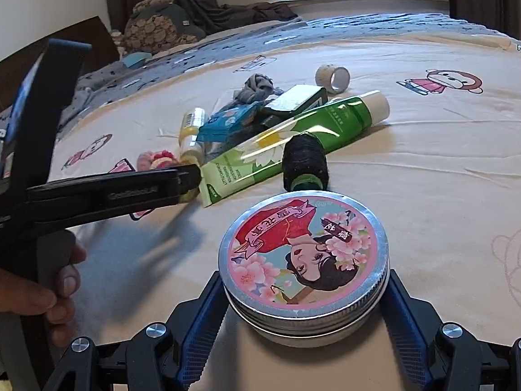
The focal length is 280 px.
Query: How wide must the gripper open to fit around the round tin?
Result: 2.4 inches
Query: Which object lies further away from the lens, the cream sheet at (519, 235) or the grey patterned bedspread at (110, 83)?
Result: the grey patterned bedspread
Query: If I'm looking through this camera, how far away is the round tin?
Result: 3.9 inches
